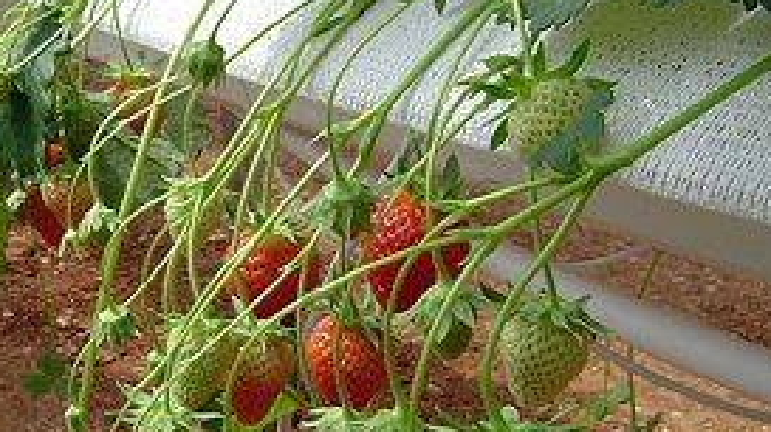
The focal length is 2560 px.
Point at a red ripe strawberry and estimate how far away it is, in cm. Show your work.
Position in the image: (399, 238)
Edge pixels: (399, 193), (408, 306)
Apparent span = √((408 - 399)² + (306 - 193)²) = 113 px
Real span ≈ 3.6 cm
Depth = focal length · real span / apparent span = 2560 · 3.6 / 113 = 81.6 cm
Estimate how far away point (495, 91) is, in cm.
75.7
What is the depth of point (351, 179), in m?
0.81
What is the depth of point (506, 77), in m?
0.75
